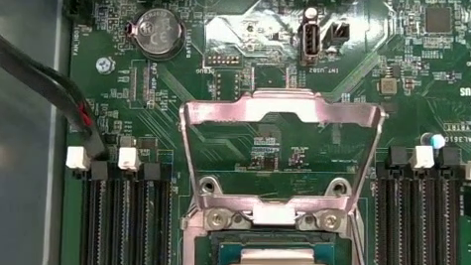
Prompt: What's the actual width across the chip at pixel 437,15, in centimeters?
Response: 1.1 centimeters

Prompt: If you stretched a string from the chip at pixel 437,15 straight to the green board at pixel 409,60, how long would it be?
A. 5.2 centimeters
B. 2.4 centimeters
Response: B

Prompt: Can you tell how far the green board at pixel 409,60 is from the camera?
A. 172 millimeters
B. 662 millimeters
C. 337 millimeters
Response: A

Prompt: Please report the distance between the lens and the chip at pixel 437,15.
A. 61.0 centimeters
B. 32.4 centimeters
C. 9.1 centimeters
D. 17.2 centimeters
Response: D

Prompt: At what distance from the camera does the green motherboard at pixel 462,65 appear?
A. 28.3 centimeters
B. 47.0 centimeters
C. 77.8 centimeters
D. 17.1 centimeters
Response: D

